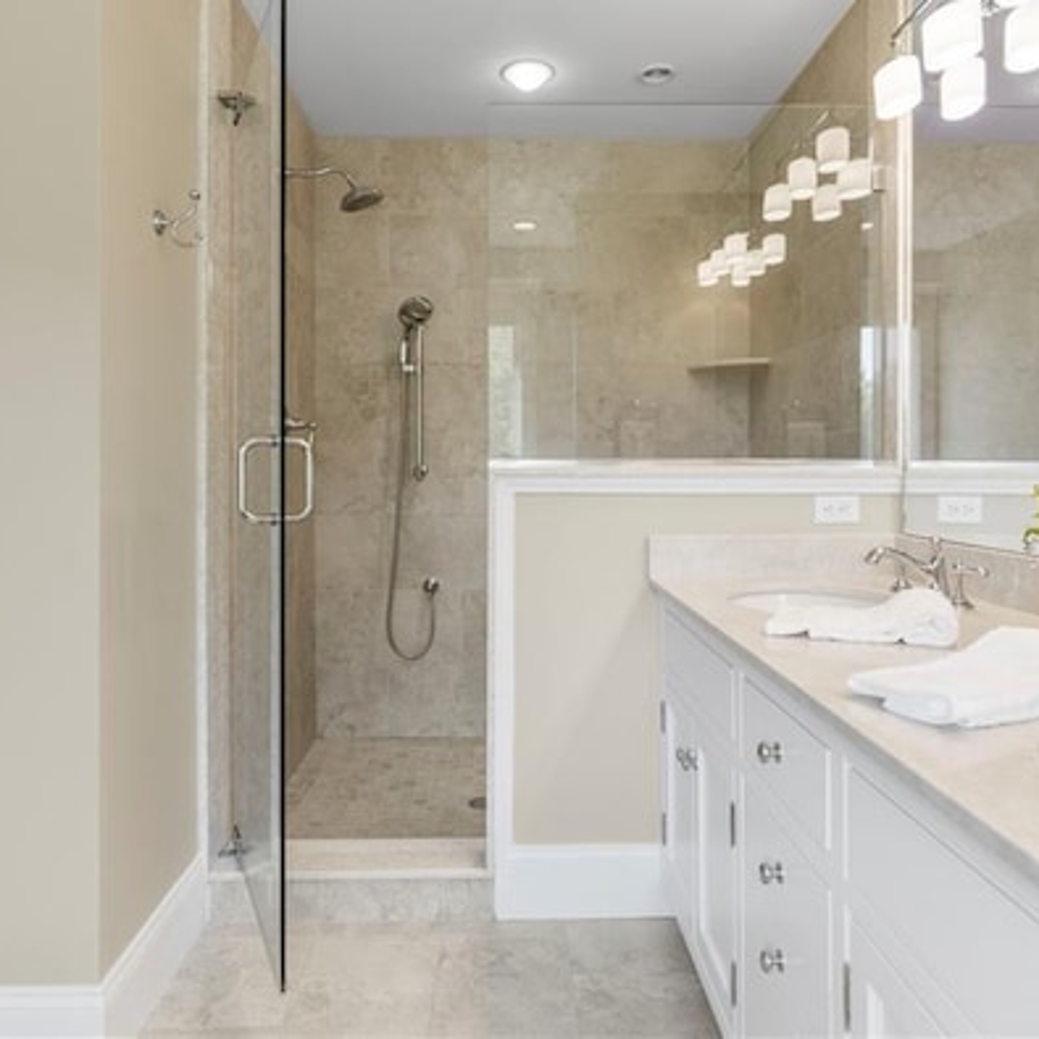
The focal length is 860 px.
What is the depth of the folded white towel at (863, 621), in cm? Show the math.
Endpoints: (772, 610), (961, 622)
Real size ≈ 31.7 cm
Size in the image = √((961 − 772)² + (622 − 610)²) = 189 px
Depth = focal length × real size ÷ size in the image = 860 × 31.7 ÷ 189 = 144.2 cm
